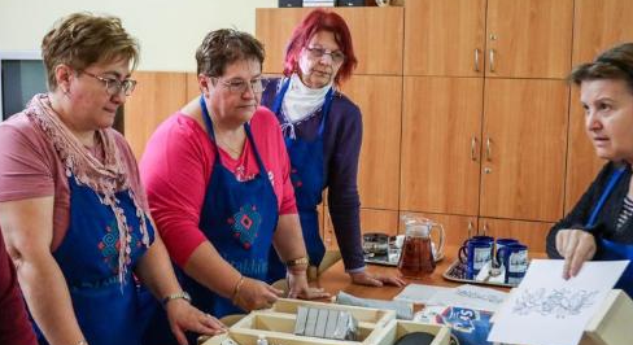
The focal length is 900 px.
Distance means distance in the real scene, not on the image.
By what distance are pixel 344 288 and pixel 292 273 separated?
18 cm

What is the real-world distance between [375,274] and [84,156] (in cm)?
117

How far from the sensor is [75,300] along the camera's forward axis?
1996mm

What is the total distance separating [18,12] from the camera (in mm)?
6270

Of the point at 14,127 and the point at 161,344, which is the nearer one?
the point at 14,127

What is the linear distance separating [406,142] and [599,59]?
3.13 meters

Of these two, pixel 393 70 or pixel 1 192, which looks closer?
pixel 1 192

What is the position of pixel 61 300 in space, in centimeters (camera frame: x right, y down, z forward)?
(-53, 27, 184)

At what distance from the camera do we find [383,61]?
16.3ft

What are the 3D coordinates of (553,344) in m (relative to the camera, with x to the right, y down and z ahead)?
(0.42, 0.31, 1.61)

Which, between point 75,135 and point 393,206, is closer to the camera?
point 75,135

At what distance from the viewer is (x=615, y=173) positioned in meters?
2.02

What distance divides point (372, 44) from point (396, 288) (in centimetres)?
245

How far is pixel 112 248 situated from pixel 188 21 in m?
4.03

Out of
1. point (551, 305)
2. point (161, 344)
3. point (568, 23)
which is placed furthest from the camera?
point (568, 23)

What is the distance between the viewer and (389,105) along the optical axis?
498 centimetres

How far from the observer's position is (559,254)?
1.96 m

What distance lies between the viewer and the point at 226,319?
7.09ft

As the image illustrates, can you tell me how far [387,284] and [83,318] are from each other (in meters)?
1.08

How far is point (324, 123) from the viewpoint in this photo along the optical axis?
2975 mm

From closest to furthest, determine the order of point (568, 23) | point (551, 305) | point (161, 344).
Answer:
point (551, 305)
point (161, 344)
point (568, 23)

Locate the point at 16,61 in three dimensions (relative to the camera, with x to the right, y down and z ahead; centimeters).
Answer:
(-199, -74, 591)

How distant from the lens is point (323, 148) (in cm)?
300
